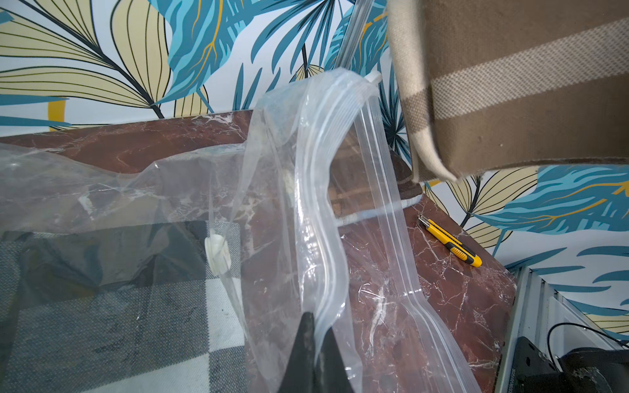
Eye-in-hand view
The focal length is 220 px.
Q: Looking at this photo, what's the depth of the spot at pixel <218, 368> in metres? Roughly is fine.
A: 0.24 m
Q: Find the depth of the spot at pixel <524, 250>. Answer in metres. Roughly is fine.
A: 0.55 m
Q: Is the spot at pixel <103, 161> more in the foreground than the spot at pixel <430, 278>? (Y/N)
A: Y
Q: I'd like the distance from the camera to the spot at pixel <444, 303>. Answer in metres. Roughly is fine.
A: 0.41 m
